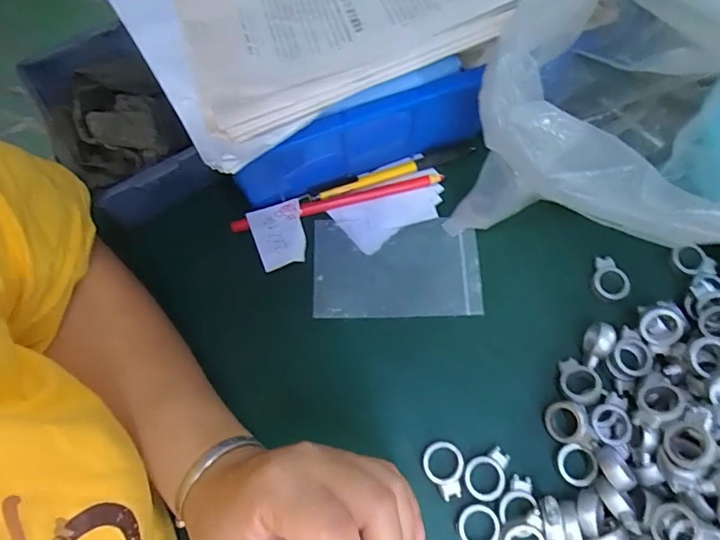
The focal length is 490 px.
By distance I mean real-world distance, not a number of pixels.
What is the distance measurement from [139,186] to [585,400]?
33.8cm

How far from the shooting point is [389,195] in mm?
398

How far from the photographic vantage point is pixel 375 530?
0.705 ft

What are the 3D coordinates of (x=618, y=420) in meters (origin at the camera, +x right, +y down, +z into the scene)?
(0.172, 0.100, 0.316)

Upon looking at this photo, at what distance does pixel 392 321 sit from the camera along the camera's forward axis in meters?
0.360

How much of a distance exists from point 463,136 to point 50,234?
0.287m

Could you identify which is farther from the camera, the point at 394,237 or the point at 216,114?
the point at 394,237

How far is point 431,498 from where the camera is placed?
31.0 cm

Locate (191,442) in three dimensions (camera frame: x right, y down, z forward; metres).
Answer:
(-0.090, 0.093, 0.273)

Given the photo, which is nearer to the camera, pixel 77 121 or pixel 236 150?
pixel 236 150

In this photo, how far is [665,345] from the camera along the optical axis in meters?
0.320

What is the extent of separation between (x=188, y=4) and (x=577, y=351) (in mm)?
373

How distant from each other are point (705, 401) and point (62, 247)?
38.6 centimetres

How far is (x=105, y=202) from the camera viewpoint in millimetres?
354

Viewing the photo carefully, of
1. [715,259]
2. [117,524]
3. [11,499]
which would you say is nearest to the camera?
[11,499]

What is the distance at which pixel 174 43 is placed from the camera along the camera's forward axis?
0.347m

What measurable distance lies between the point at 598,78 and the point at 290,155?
0.239 metres

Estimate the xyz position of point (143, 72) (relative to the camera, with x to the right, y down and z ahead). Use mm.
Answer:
(-178, -164, 425)

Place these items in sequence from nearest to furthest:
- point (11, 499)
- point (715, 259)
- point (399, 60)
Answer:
1. point (11, 499)
2. point (399, 60)
3. point (715, 259)

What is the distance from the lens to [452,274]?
368 millimetres

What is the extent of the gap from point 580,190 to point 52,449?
0.264 m

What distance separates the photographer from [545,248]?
0.374m

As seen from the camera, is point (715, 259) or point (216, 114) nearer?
point (216, 114)
